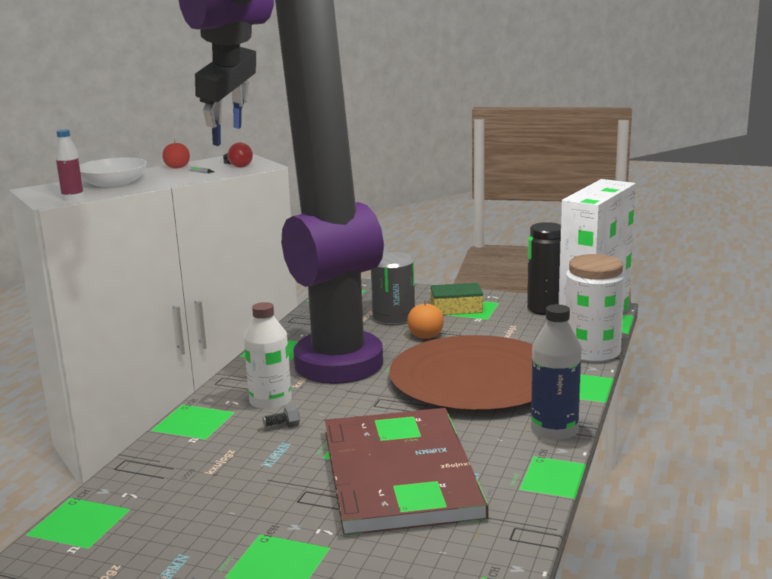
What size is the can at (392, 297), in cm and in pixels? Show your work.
Actual size ~ 12.3 cm
Edges: (392, 252), (392, 325)
Size in the image = 325 - 252 = 73 px
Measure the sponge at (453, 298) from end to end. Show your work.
Actual size ~ 9.1 cm
Edges: (430, 300), (482, 297)
Size in the image = sqrt((482 - 430)**2 + (300 - 297)**2) = 52 px
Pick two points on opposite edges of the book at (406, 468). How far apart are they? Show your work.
Actual size ~ 16.6 cm
Edges: (333, 477), (469, 462)
Size in the image = sqrt((469 - 333)**2 + (477 - 462)**2) = 137 px
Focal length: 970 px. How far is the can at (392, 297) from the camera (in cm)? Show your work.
Distance from the camera = focal length * actual size / size in the image = 970 * 12.3 / 73 = 163.4 cm
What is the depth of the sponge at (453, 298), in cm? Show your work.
Distance from the camera = focal length * actual size / size in the image = 970 * 9.1 / 52 = 169.8 cm
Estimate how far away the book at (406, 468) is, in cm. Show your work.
Distance from the camera = focal length * actual size / size in the image = 970 * 16.6 / 137 = 117.5 cm
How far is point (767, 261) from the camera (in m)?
3.918
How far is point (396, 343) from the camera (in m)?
1.577
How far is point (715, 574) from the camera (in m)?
2.050
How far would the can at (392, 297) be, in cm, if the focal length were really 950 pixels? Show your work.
Distance from the camera = focal length * actual size / size in the image = 950 * 12.3 / 73 = 160.1 cm
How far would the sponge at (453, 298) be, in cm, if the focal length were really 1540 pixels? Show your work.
Distance from the camera = focal length * actual size / size in the image = 1540 * 9.1 / 52 = 269.5 cm
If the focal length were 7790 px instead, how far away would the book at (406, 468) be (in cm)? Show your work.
Distance from the camera = focal length * actual size / size in the image = 7790 * 16.6 / 137 = 943.9 cm
